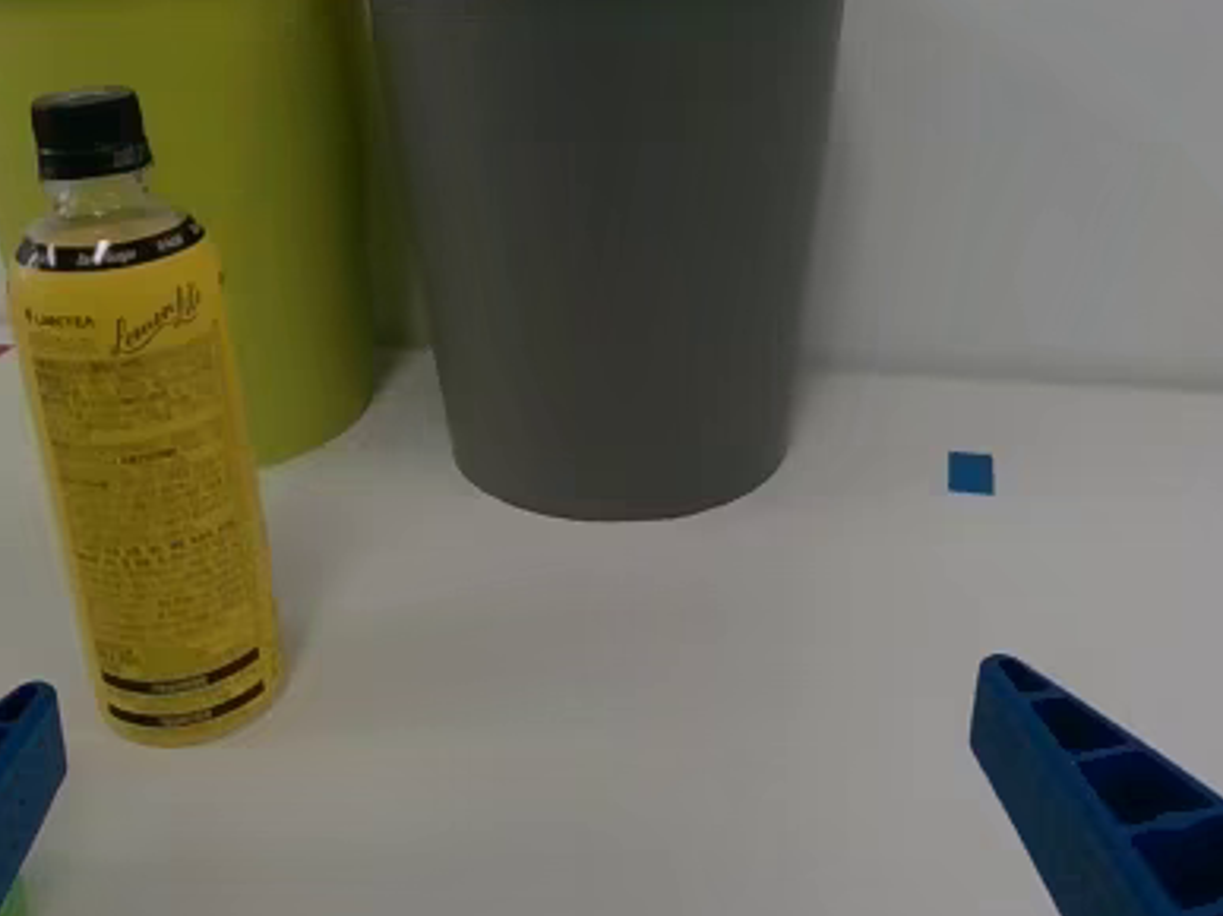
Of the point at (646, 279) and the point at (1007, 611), the point at (646, 279) is higher.
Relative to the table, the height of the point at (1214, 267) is 6 cm.
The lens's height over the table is 27 cm.
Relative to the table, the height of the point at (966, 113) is 13 cm.
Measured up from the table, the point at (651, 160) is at 16 cm.
